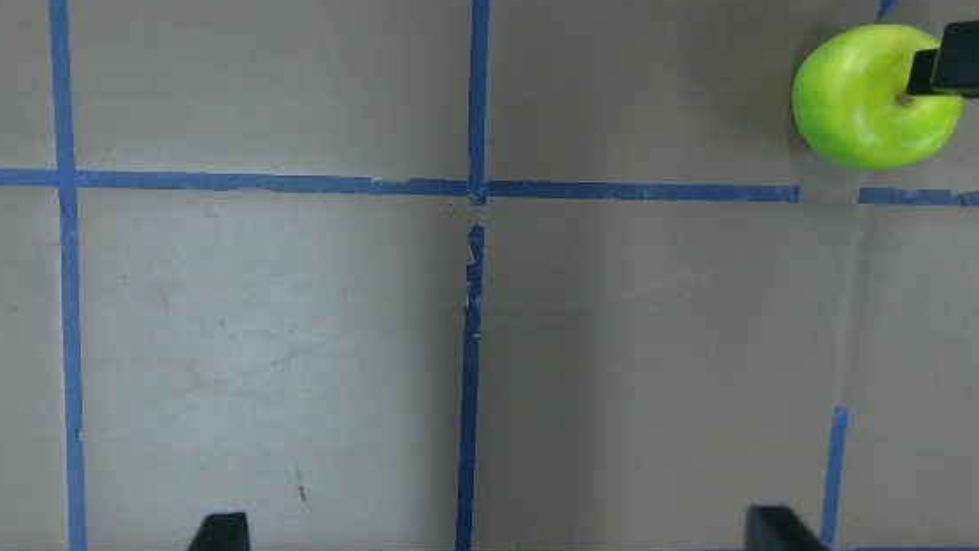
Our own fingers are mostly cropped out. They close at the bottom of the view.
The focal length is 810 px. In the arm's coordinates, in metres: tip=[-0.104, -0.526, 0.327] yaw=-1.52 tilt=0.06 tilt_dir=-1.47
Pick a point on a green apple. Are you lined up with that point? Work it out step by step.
Green apple: at (855, 113)
Going straight down, the gripper lands at: (418, 269)
Offset right in the image ≈ 0.231 m
Offset up in the image ≈ 0.085 m
Image right, in the arm's axes = (cos(yaw), sin(yaw)) = (cos(-1.52), sin(-1.52)) = (0.051, -0.999)
Image up, in the arm's axes = (-sin(yaw), cos(yaw)) = (0.999, 0.051)
Move = offset right × image right + offset up × image up = 0.231 × (0.051, -0.999) + 0.085 × (0.999, 0.051) = (0.097, -0.226) m
New position = tip + move = (-0.104, -0.526) + (0.097, -0.226) = (-0.007, -0.752) m
Length of the move = √(0.097² + (-0.226)²) = 0.246 m
Lined up (within 0.02 m)? 0.246 ≥ 0.02, so no
